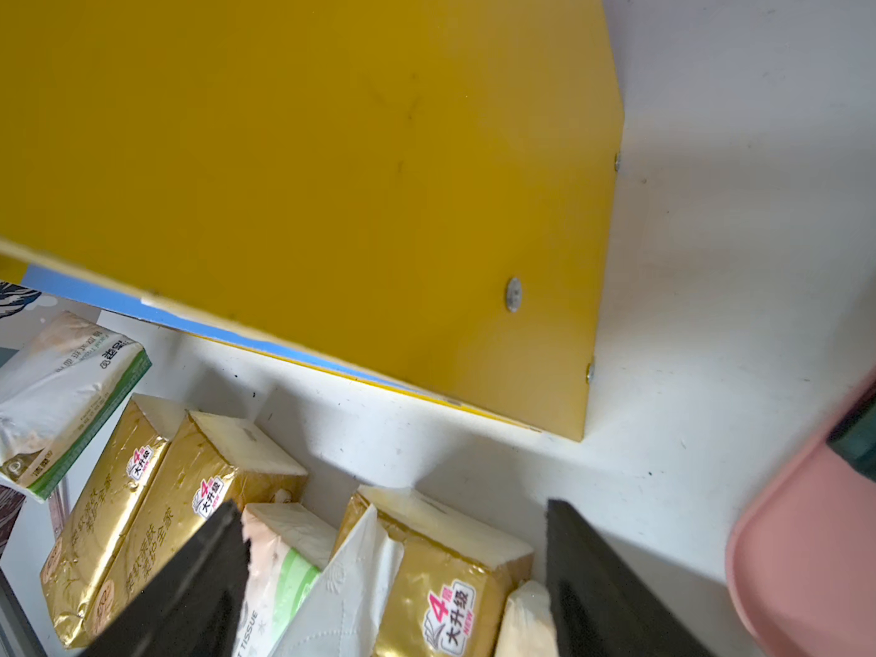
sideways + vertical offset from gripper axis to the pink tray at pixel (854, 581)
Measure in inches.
Right: 7.1 inches, down: 3.2 inches
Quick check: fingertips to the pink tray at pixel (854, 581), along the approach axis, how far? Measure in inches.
1.4 inches
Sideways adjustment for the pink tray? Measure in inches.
Right: 7.1 inches
